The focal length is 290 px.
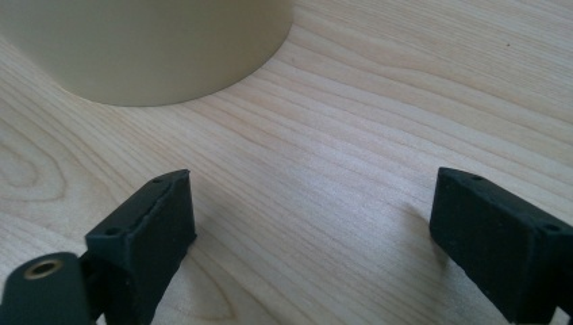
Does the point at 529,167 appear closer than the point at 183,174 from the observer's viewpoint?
No

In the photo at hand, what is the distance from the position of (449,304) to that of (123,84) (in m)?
0.137

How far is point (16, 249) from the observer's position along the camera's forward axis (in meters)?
0.098

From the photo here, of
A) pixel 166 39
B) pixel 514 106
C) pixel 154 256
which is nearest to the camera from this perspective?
pixel 154 256

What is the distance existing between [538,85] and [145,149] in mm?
173

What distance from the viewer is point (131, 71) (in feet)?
0.351

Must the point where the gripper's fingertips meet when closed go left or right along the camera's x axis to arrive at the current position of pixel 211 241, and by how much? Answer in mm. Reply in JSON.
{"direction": "left", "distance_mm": 34}

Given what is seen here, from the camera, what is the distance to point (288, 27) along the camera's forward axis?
0.146 meters

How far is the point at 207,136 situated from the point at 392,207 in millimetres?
76

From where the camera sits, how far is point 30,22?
88mm

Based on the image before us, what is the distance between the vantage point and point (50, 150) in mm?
116

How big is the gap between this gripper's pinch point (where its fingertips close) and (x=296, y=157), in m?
0.010

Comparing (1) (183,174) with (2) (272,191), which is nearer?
(1) (183,174)

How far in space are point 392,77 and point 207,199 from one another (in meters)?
0.097

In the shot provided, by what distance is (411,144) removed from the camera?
4.61 inches

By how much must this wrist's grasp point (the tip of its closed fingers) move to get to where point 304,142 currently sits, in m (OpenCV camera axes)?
(-0.001, -0.014, 0.005)

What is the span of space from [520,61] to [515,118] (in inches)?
1.44

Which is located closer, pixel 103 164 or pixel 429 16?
pixel 103 164

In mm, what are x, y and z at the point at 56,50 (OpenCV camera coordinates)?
(-78, -38, 99)

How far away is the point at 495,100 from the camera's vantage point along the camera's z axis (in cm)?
12.7

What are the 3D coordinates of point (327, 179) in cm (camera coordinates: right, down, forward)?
(1.6, 0.6, 11.0)

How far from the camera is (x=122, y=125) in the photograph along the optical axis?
0.122 metres

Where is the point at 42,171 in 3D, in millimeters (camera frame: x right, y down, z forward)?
(-94, 4, 112)

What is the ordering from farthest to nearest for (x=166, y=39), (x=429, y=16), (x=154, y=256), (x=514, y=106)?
(x=429, y=16)
(x=514, y=106)
(x=166, y=39)
(x=154, y=256)

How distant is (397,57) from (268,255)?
0.109m

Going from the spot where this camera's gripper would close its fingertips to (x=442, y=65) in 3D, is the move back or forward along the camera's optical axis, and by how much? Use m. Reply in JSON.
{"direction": "forward", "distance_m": 0.025}

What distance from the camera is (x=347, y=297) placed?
0.298 ft
